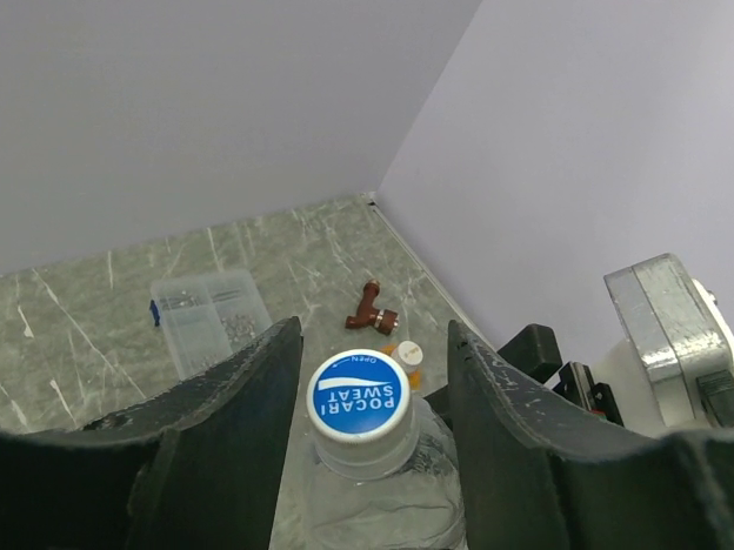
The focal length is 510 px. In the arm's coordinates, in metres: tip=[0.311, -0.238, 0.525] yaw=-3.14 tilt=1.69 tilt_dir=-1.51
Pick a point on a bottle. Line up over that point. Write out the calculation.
Bottle: pixel (384, 497)
Going straight down, the gripper lands: below the image
Offset right in the image: about 0.024 m
Offset up in the image: about -0.029 m (as if seen from straight overhead; perspective puts the point's pixel above the landing spot)
Image right, in the arm's axes = (cos(yaw), sin(yaw)) = (cos(-3.14), sin(-3.14)) = (-1.000, -0.002)
Image up, in the arm's axes = (-sin(yaw), cos(yaw)) = (0.002, -1.000)
Move = offset right * image right + offset up * image up = 0.024 * (-1.000, -0.002) + (-0.029) * (0.002, -1.000) = (-0.024, 0.029) m
Target = tip + move = (0.311, -0.238) + (-0.024, 0.029) = (0.287, -0.209) m
Length of the move = sqrt((-0.024)^2 + 0.029^2) = 0.038 m
Lined up before the move (within 0.02 m)? 0.038 >= 0.02, so no
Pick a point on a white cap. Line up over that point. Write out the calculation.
White cap: pixel (360, 409)
Going straight down, the gripper lands: below the image
Offset right in the image: about 0.000 m
Offset up in the image: about -0.023 m (as if seen from straight overhead; perspective puts the point's pixel above the landing spot)
Image right, in the arm's axes = (cos(yaw), sin(yaw)) = (cos(-3.14), sin(-3.14)) = (-1.000, -0.002)
Image up, in the arm's axes = (-sin(yaw), cos(yaw)) = (0.002, -1.000)
Move = offset right * image right + offset up * image up = 0.000 * (-1.000, -0.002) + (-0.023) * (0.002, -1.000) = (0.000, 0.023) m
Target = tip + move = (0.311, -0.238) + (0.000, 0.023) = (0.311, -0.215) m
Length of the move = sqrt(0.000^2 + 0.023^2) = 0.023 m
Lined up before the move (within 0.02 m)? 0.023 >= 0.02, so no
